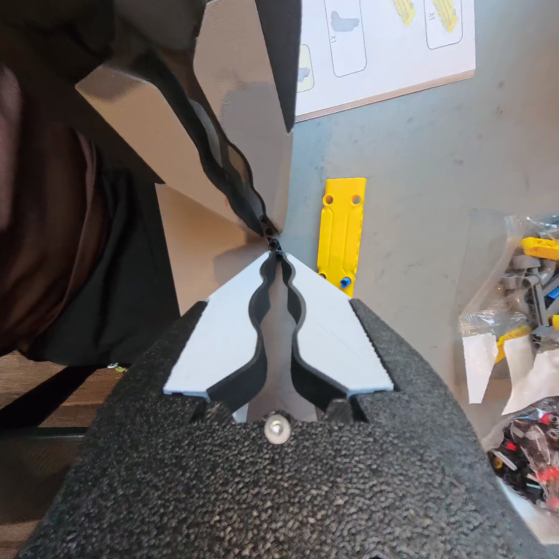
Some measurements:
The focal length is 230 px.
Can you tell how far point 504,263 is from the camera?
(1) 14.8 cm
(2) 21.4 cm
1
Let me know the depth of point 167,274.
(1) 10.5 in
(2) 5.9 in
1
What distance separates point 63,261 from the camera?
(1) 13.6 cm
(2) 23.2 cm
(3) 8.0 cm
2
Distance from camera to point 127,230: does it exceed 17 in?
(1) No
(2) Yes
1
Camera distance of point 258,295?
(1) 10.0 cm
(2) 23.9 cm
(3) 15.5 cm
1
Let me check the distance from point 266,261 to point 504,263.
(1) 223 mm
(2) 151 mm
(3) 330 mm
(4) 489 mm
2
